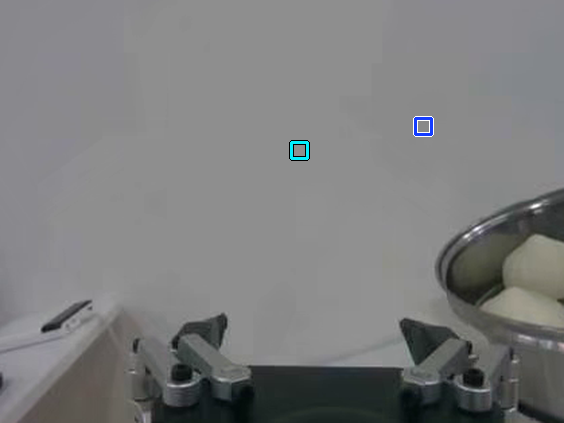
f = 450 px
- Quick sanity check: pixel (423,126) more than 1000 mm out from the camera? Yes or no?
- No
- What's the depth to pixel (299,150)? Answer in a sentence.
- It's 649 mm away.
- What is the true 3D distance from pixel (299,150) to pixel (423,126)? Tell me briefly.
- Close to 180 mm.
